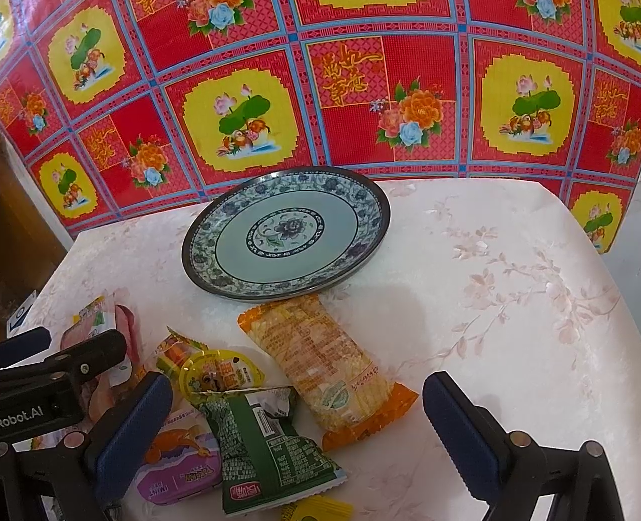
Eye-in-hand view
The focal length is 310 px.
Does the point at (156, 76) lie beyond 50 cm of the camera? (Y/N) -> N
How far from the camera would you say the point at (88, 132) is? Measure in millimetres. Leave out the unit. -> 275
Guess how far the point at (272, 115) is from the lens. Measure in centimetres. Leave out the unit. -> 27.4
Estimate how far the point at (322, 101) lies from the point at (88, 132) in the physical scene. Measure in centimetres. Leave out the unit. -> 28.3
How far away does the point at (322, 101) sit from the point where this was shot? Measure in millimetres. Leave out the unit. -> 260
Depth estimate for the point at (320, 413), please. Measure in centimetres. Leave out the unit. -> 13.0
